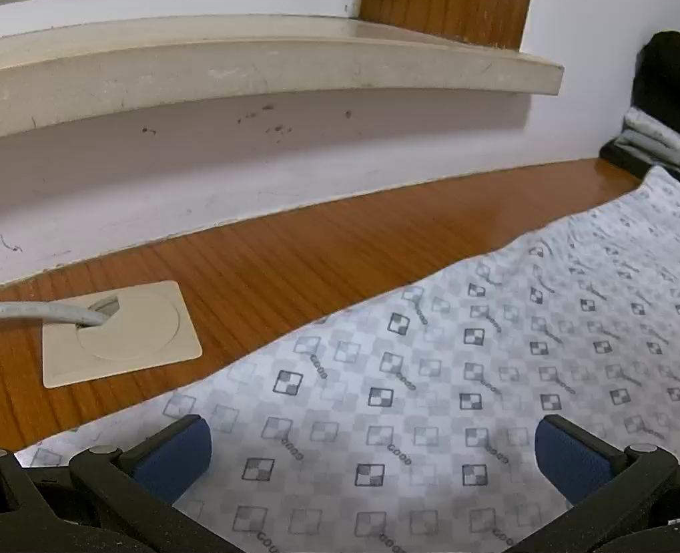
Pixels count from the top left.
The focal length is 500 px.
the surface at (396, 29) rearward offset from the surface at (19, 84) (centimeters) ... 17.7
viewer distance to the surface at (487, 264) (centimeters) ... 25.8
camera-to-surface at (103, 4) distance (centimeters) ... 24.8
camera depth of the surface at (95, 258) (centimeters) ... 23.8
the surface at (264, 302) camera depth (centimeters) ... 22.7
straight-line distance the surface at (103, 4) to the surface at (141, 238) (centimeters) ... 15.0
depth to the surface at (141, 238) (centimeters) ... 25.2
